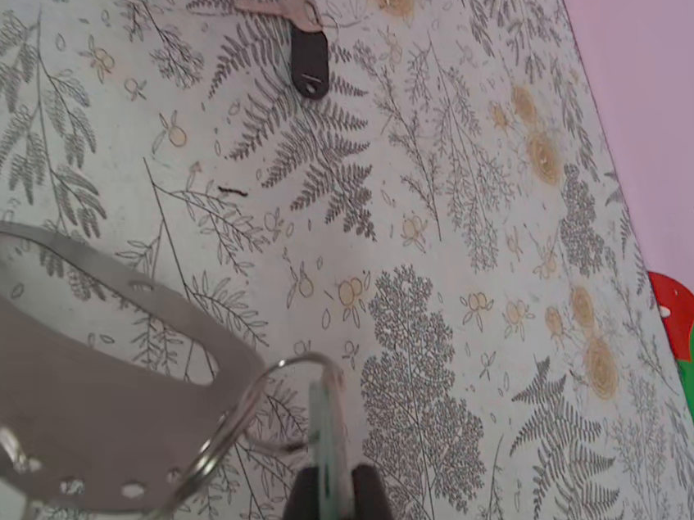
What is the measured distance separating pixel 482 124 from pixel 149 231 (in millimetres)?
248

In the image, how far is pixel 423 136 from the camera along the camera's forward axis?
34.0cm

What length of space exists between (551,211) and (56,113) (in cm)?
33.4

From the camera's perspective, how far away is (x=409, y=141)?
331mm

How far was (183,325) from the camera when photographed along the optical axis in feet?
0.747

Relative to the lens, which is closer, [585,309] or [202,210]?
[202,210]

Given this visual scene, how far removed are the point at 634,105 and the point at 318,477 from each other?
521 millimetres

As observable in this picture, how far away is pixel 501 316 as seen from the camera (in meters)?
0.353

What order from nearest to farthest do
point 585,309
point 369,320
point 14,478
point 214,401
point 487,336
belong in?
point 14,478 → point 214,401 → point 369,320 → point 487,336 → point 585,309

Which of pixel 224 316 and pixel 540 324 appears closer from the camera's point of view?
pixel 224 316

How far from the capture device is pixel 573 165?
445 mm

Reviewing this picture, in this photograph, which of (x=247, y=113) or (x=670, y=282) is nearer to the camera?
(x=247, y=113)

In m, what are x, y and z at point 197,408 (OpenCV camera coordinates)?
(-0.059, 0.053, 0.224)

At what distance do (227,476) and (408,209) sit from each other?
0.534ft

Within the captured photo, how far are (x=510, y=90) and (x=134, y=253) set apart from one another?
1.008 ft

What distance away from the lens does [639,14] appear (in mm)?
487

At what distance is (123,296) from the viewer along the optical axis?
215mm

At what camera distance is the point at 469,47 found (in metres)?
0.387

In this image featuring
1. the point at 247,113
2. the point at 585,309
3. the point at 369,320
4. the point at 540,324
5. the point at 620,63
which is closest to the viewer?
the point at 247,113

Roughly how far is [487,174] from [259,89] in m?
0.176

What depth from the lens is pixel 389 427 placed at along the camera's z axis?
0.284 metres

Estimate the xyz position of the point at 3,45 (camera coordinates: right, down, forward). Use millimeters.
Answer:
(-131, -77, 201)

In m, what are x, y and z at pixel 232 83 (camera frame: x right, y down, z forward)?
(-0.056, -0.082, 0.260)
